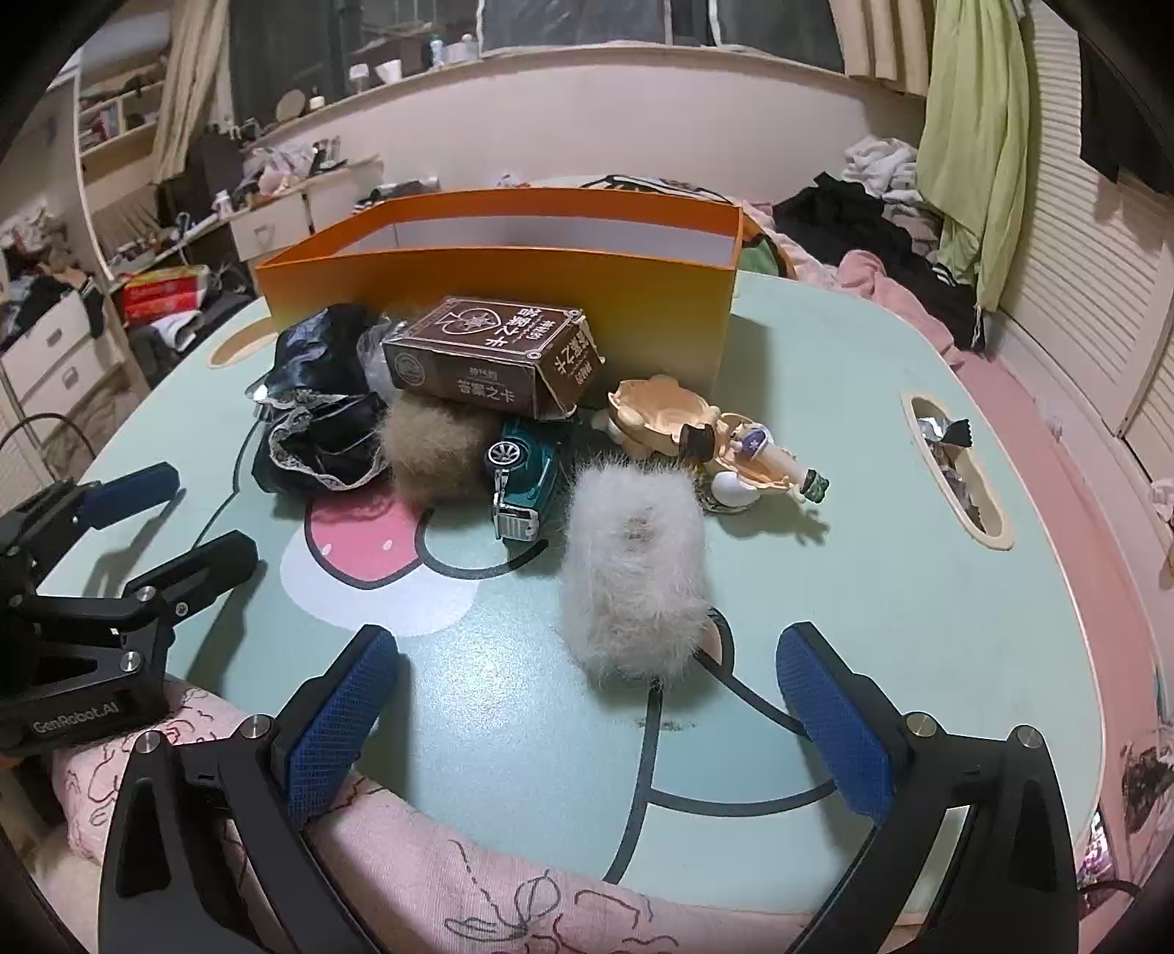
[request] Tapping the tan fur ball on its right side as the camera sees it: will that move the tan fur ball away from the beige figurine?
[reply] yes
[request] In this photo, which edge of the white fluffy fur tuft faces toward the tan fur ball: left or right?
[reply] left
